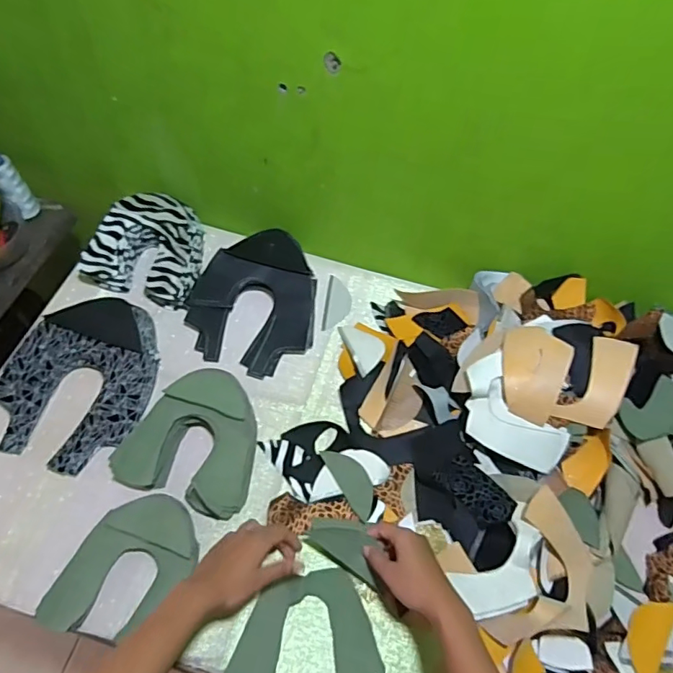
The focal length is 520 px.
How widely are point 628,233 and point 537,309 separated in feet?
0.481

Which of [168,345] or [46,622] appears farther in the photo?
[168,345]

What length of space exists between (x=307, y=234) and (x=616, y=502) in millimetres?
577

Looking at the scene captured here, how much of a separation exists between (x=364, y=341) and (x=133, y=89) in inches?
18.76

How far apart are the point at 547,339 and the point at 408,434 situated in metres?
0.224

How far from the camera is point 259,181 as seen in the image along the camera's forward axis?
0.773 m

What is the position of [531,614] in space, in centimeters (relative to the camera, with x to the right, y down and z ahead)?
(21.3, 30.4, 56.5)

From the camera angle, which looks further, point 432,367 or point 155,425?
point 432,367

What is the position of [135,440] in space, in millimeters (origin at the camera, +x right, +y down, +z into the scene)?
(-259, 134, 667)

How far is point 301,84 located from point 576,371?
49.4 cm

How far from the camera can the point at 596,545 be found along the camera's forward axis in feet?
2.094

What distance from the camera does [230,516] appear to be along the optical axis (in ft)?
2.100

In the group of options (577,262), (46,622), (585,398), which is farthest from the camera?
(577,262)

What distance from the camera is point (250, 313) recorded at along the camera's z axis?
0.800 metres

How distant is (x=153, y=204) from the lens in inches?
31.86

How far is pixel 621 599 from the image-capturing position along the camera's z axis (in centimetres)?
61.7

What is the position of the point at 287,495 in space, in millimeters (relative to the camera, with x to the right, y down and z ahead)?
(-62, 201, 655)

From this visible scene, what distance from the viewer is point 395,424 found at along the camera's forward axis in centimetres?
72.0

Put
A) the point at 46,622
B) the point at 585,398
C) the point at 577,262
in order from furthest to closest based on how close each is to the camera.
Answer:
the point at 577,262 → the point at 585,398 → the point at 46,622

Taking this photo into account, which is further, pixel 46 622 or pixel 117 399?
pixel 117 399

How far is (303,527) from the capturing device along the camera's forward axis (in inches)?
25.47

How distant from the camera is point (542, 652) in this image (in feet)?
1.923

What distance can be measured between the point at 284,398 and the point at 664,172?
54.6 centimetres
